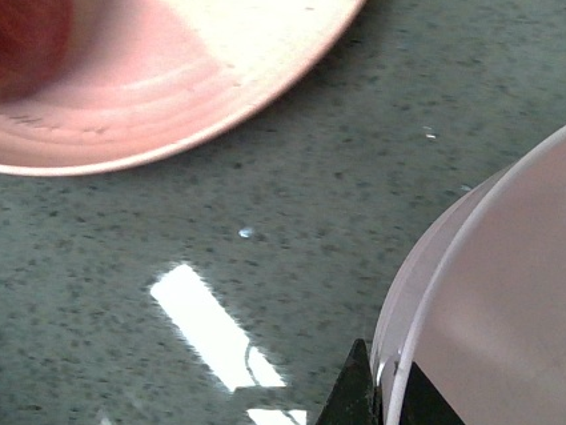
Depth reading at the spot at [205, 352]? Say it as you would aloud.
one hundred eighty-two millimetres
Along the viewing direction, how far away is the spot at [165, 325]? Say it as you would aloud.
one hundred eighty-five millimetres
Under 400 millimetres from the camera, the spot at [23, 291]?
yes
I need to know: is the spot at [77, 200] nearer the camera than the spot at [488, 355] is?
no
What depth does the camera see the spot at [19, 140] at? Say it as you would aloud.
one hundred ninety-one millimetres
